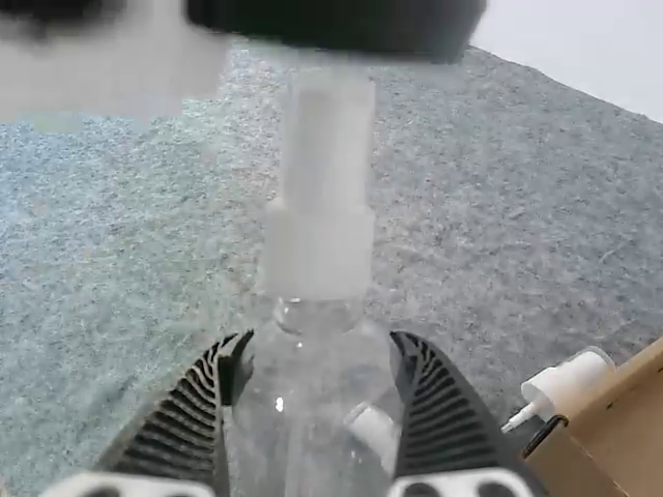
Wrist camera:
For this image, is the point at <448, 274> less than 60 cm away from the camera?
yes

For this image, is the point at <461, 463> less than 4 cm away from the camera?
no

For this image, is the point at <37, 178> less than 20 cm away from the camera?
no

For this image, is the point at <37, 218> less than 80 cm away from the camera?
yes

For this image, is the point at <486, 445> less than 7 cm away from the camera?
no

